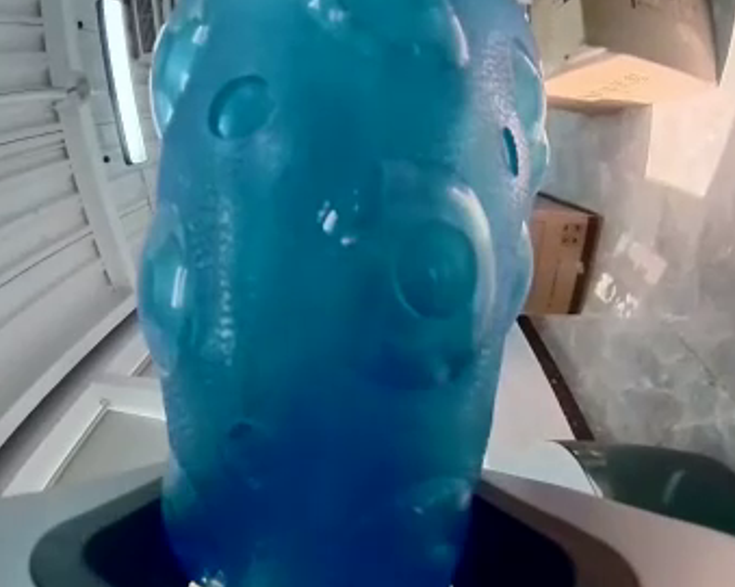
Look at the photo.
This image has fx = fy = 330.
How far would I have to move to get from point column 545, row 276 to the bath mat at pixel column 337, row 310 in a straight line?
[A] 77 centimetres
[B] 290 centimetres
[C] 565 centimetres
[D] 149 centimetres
D
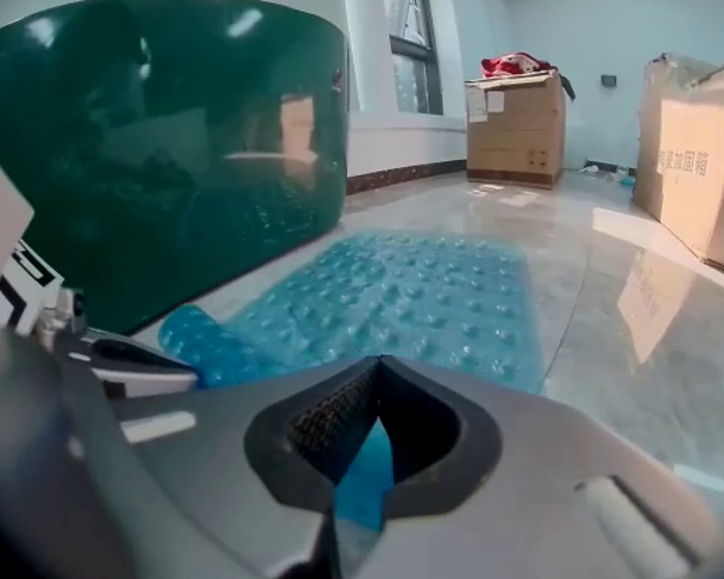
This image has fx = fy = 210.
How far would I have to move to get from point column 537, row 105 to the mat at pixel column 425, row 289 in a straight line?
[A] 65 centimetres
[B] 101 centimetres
B
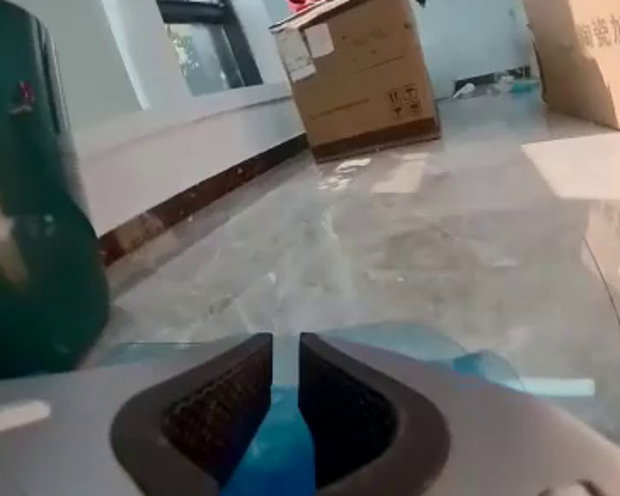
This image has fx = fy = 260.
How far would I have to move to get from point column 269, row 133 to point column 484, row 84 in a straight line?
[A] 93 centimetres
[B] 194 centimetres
B
